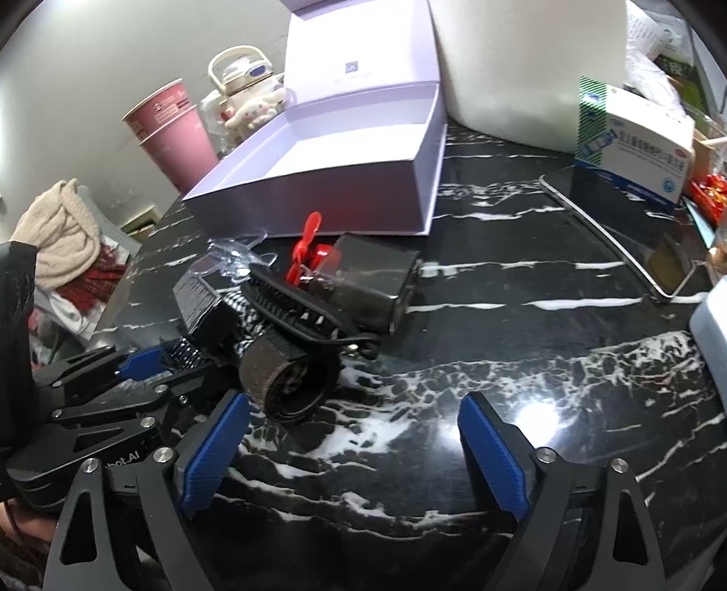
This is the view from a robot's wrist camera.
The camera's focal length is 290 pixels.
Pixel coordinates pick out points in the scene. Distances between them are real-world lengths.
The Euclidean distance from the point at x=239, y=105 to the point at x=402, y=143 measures 25.0 centimeters.
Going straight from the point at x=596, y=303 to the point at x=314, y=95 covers 39.5 centimeters.
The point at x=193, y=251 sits 27.8 centimeters from the camera.
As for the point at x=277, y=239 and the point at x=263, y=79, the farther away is the point at x=263, y=79.
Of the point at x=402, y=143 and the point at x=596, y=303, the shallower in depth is the point at x=596, y=303.
